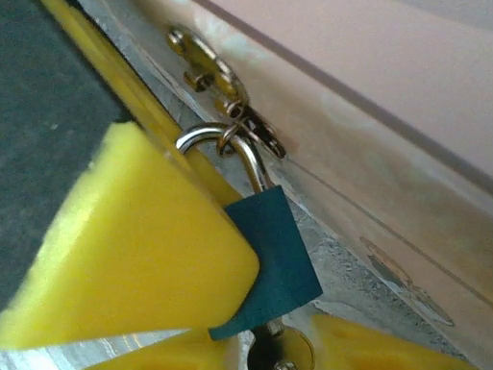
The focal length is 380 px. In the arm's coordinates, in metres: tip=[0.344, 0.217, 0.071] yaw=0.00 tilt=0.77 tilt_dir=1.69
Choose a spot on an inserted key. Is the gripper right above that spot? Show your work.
Inserted key: at (280, 357)
Spot straight below the gripper: (274, 334)
Gap right in the picture ≈ 0.002 m
Gap up in the picture ≈ -0.005 m
Picture right, in the arm's axes = (cos(yaw), sin(yaw)) = (cos(0.00), sin(0.00)) = (1.000, 0.000)
Picture up, in the arm's axes = (-sin(yaw), cos(yaw)) = (0.000, 1.000)
Move = gap right × picture right + gap up × picture up = 0.002 × (1.000, 0.000) + (-0.005) × (0.000, 1.000) = (0.002, -0.005) m
New position = tip + move = (0.344, 0.217) + (0.002, -0.005) = (0.346, 0.212) m
Distance to move = √(0.002² + (-0.005)²) = 0.005 m
Lined up (within 0.02 m)? 0.005 < 0.02, so yes
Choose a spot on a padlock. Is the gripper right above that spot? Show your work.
Padlock: at (269, 250)
Spot straight below the gripper: (274, 334)
Gap right in the picture ≈ 0.003 m
Gap up in the picture ≈ 0.016 m
Picture right, in the arm's axes = (cos(yaw), sin(yaw)) = (cos(0.00), sin(0.00)) = (1.000, 0.000)
Picture up, in the arm's axes = (-sin(yaw), cos(yaw)) = (0.000, 1.000)
Move = gap right × picture right + gap up × picture up = 0.003 × (1.000, 0.000) + 0.016 × (0.000, 1.000) = (0.003, 0.016) m
New position = tip + move = (0.344, 0.217) + (0.003, 0.016) = (0.347, 0.233) m
Distance to move = √(0.003² + 0.016²) = 0.016 m
Lined up (within 0.02 m)? 0.016 < 0.02, so yes
